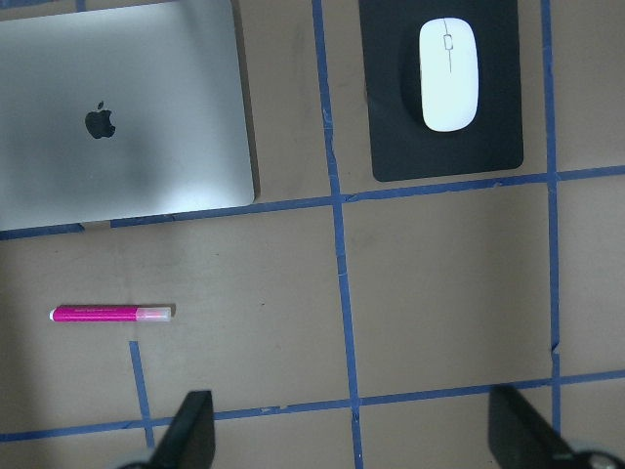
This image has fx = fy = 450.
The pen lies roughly 42.2 cm from the fingertips.
